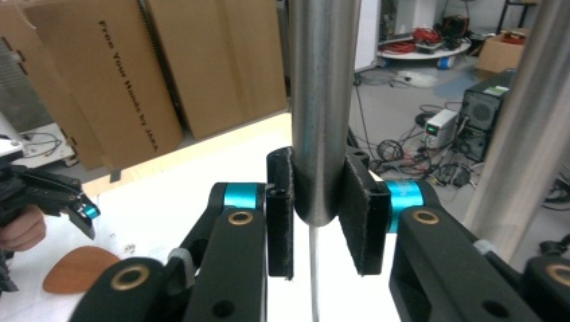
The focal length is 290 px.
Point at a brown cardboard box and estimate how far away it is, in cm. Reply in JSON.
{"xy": [218, 35], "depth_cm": 173.0}
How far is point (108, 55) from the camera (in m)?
1.33
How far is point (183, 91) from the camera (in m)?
1.76
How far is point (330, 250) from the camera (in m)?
0.40
